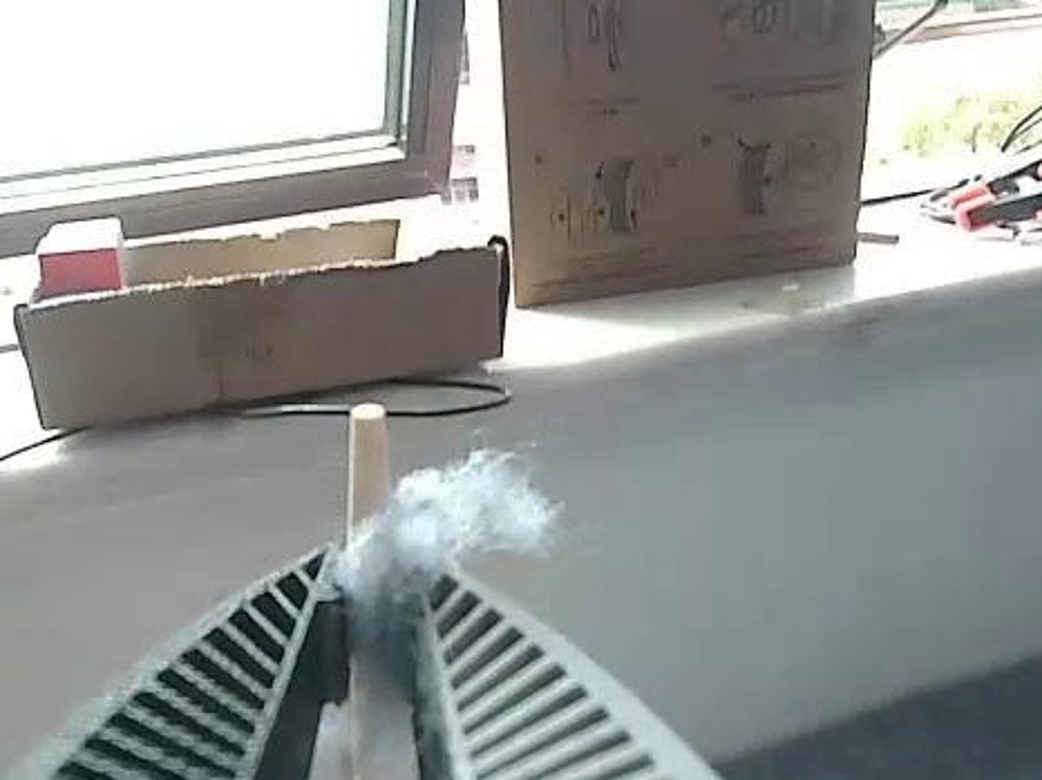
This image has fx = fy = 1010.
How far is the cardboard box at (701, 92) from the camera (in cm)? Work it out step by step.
Actual size ≈ 18.2 cm
Edges: (468, 108), (867, 81)
Apparent size = √((867 − 468)² + (108 − 81)²) = 400 px
Depth = focal length × actual size / apparent size = 1010 × 18.2 / 400 = 46.0 cm
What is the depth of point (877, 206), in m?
0.601
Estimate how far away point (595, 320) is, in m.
0.456
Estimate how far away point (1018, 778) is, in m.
0.515
